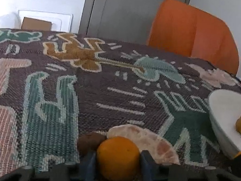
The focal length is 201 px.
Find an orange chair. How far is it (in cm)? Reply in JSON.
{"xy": [194, 35], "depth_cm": 79.5}
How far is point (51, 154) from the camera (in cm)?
17.1
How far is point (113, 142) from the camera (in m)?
0.154
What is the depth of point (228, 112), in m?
0.301
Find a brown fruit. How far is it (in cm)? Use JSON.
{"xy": [92, 142], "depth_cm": 18.0}
